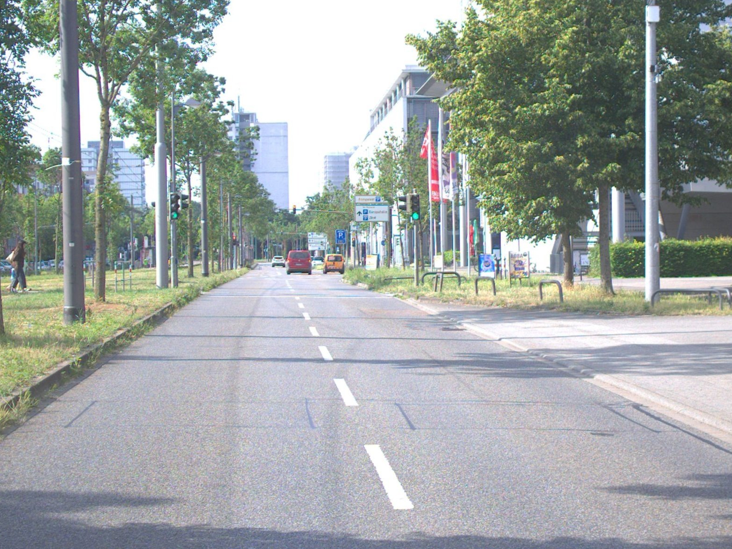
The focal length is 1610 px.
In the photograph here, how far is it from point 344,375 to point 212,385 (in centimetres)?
207

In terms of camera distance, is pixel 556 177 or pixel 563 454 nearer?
pixel 563 454

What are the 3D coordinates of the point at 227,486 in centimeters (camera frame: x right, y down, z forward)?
(-87, 133, 1011)

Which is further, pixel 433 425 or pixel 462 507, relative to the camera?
pixel 433 425

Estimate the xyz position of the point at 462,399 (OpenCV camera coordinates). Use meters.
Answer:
(0.96, 1.23, 15.98)

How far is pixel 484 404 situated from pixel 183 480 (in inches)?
220

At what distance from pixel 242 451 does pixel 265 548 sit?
3.78 metres

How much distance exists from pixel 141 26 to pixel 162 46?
2638 millimetres

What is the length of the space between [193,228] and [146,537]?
51.9 metres

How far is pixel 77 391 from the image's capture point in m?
16.4

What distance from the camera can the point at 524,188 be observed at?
3855 cm

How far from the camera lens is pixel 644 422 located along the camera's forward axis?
14356mm

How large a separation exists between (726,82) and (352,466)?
29681 mm

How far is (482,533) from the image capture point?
8.67m

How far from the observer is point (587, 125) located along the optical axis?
38879mm

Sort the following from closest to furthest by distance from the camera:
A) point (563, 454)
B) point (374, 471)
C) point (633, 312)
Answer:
point (374, 471) → point (563, 454) → point (633, 312)

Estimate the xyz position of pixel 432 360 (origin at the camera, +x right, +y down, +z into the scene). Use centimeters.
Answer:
(86, 112, 2096)

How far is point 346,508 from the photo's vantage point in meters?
9.27

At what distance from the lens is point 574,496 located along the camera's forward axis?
995cm

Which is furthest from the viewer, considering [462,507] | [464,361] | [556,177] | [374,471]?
[556,177]

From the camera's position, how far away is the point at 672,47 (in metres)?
39.9

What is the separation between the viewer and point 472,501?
9.66 meters

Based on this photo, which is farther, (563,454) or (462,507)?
(563,454)
